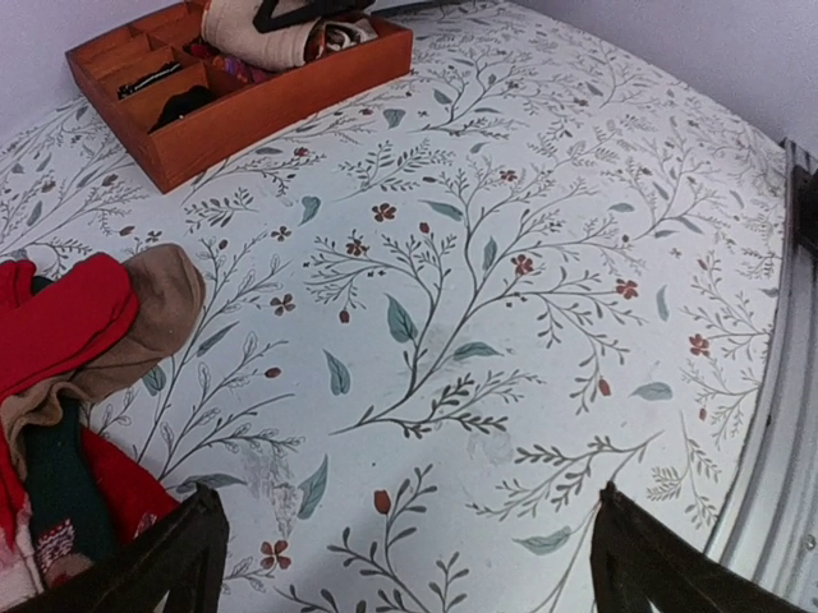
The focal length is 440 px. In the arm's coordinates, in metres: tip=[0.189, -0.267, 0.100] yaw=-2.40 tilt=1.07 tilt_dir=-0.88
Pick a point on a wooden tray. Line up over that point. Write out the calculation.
Wooden tray: at (251, 111)
Spot straight below the gripper: (389, 544)
Error right in the image ≈ -0.113 m
Error up in the image ≈ 0.280 m
Image right, in the arm's axes = (cos(yaw), sin(yaw)) = (cos(-2.40), sin(-2.40)) = (-0.737, -0.675)
Image up, in the arm's axes = (-sin(yaw), cos(yaw)) = (0.675, -0.737)
Move = error right × image right + error up × image up = -0.113 × (-0.737, -0.675) + 0.280 × (0.675, -0.737) = (0.272, -0.130) m
New position = tip + move = (0.189, -0.267) + (0.272, -0.130) = (0.461, -0.397) m
Distance to move = √(0.272² + (-0.130)²) = 0.301 m
Lined up before moving (within 0.02 m)? 0.301 ≥ 0.02, so no
